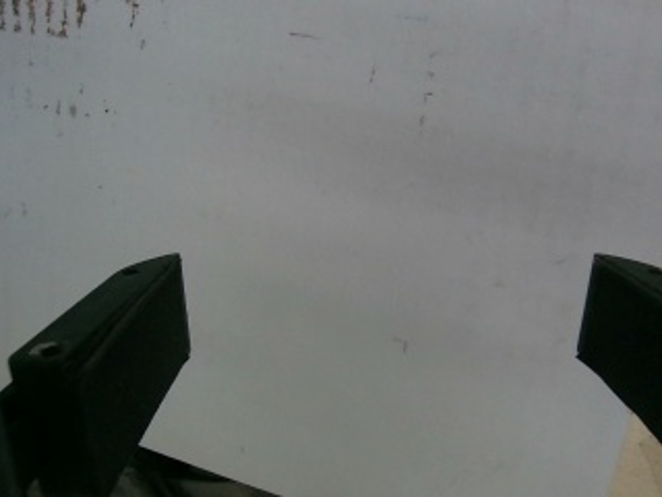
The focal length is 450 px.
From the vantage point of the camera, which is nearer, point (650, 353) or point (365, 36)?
point (650, 353)

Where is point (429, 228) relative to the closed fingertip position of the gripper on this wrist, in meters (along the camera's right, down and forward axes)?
(0.035, -0.016, 0.097)

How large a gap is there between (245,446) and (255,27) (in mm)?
219

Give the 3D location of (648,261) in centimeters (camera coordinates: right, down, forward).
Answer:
(13.5, 0.6, 18.7)

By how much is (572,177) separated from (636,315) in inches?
5.03

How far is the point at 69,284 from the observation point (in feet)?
0.880

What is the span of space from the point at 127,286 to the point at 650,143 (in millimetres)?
203

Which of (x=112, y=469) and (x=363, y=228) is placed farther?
(x=363, y=228)

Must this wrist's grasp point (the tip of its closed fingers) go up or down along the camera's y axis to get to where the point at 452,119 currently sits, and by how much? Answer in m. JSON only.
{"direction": "up", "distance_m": 0.065}

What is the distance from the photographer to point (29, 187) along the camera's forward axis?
0.269 m

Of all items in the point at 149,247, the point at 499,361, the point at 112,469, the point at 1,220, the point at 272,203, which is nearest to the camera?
the point at 112,469

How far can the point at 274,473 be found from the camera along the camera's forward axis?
0.244 m

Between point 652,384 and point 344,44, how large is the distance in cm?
18.7

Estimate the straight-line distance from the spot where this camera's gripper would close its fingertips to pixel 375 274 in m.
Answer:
0.107

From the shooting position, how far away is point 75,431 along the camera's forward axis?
6.2 centimetres

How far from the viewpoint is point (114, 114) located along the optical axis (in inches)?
9.80

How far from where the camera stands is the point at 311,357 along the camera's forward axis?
23.1 cm

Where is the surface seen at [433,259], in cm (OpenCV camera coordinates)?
(4.8, 0.5, 21.0)

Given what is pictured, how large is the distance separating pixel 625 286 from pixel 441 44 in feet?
0.503

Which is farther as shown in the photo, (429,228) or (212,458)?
(212,458)

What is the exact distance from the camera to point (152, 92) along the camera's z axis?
0.241m

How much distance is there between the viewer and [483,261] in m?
0.204

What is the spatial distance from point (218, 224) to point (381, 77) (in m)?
0.111

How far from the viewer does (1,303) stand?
0.284 meters

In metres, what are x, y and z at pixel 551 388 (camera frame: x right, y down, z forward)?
(0.100, 0.063, 0.201)

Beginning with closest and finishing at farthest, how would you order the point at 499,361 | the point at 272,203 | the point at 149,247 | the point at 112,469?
the point at 112,469 → the point at 499,361 → the point at 272,203 → the point at 149,247

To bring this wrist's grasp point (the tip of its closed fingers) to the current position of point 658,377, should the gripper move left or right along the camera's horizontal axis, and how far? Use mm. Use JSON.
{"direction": "right", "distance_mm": 46}
